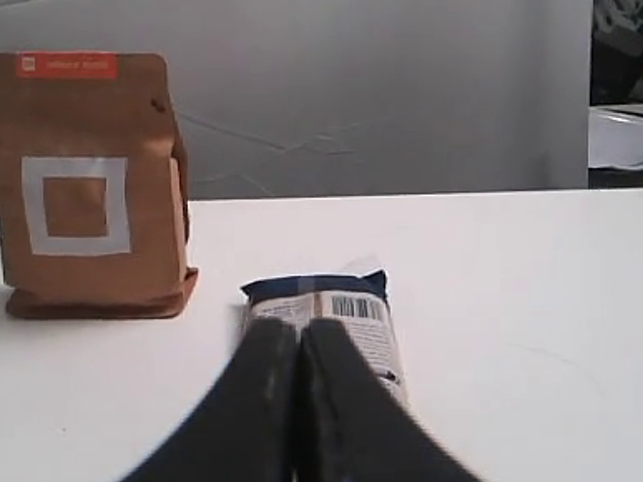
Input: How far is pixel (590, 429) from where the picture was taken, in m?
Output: It's 0.456 m away.
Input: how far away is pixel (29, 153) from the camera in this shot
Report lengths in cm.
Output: The camera is 53.5 cm from pixel (29, 153).
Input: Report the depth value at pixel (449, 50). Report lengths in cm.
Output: Looks like 95.7 cm.
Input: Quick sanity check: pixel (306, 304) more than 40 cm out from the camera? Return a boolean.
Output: true
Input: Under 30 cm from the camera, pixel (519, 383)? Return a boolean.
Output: false
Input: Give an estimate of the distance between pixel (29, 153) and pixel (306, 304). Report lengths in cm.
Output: It's about 20.9 cm.
